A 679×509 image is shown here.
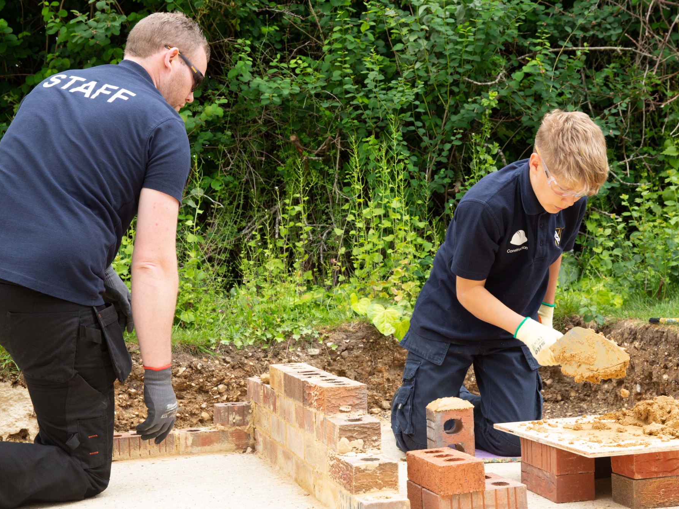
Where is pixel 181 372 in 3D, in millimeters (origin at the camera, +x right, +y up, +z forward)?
(-909, -683, 3628)

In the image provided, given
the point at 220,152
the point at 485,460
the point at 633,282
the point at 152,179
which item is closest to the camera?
the point at 152,179

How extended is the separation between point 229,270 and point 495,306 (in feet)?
10.1

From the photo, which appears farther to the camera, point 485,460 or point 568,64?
point 568,64

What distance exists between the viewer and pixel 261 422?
118 inches

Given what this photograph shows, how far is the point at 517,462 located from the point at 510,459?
56 mm

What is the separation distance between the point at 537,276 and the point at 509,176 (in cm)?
49

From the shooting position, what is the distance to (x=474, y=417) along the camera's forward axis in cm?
318

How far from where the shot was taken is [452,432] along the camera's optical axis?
257 cm

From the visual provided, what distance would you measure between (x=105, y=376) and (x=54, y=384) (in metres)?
0.16

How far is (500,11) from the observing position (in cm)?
489

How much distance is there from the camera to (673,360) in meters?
3.57

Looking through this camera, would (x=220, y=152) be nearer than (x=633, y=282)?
No

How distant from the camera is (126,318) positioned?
2.37 meters

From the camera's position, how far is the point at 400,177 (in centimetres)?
464

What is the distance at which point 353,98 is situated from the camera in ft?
17.6

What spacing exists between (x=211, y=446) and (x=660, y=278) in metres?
3.25

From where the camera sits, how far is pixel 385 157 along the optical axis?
196 inches

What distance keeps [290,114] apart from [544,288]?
119 inches

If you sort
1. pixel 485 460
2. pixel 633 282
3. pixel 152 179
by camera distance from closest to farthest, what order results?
pixel 152 179 → pixel 485 460 → pixel 633 282

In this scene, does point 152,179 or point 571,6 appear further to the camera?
point 571,6

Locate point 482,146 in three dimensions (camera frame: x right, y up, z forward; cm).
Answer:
(117, 88, 518)

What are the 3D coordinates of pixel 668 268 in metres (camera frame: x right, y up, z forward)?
(2.27, -0.10, 4.38)
